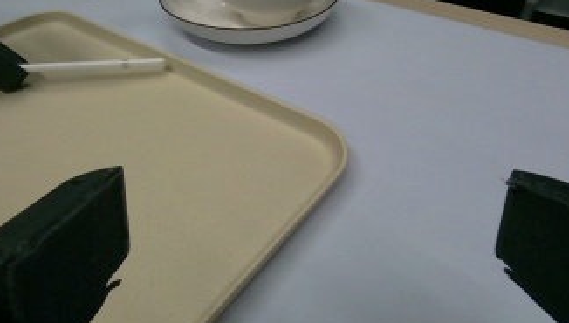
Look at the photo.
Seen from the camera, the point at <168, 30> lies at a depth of 378mm.
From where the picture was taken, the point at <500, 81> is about 312mm away.
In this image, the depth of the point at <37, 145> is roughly 258mm.
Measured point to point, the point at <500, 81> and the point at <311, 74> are 154mm apart.
